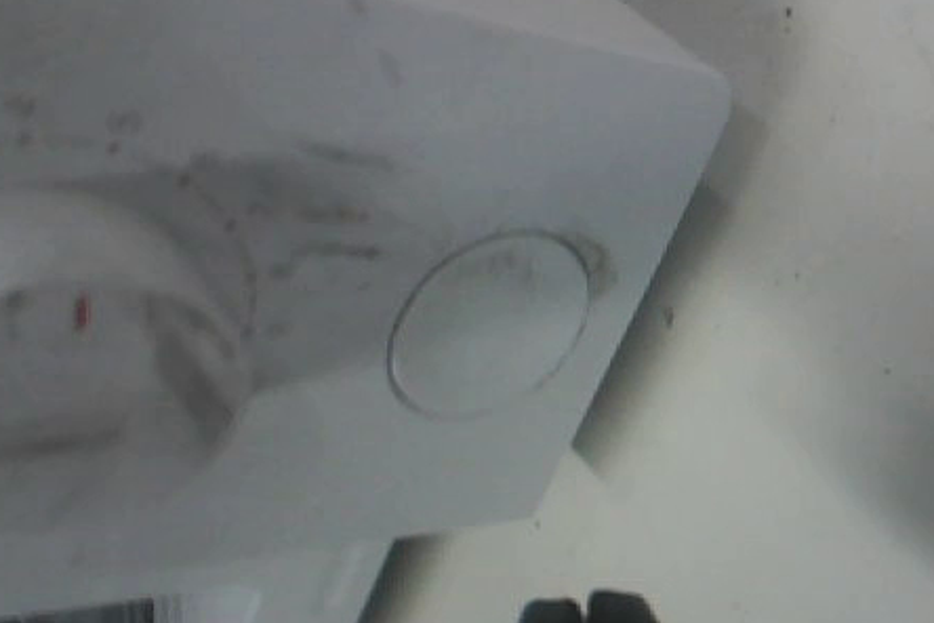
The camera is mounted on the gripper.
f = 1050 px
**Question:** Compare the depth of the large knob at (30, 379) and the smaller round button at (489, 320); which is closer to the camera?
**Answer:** The large knob is nearer the lens.

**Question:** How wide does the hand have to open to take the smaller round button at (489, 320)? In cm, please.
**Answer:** roughly 3.4cm

